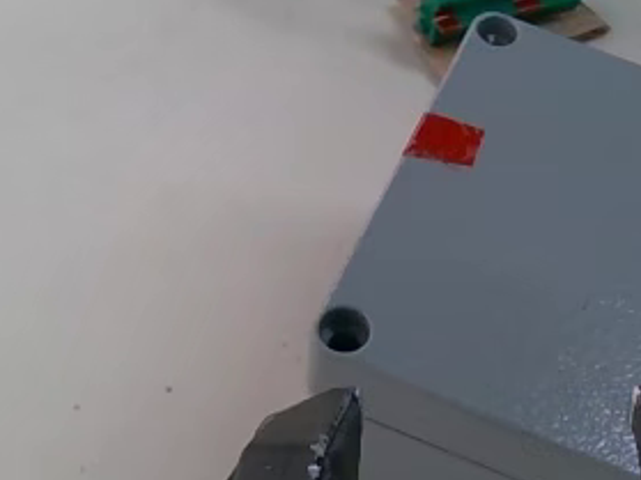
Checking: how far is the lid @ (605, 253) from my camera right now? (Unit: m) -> approximately 0.135 m
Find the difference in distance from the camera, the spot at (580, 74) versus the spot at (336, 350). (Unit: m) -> approximately 0.024 m
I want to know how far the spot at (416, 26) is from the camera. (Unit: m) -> approximately 0.223 m
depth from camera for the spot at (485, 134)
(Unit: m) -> approximately 0.148 m
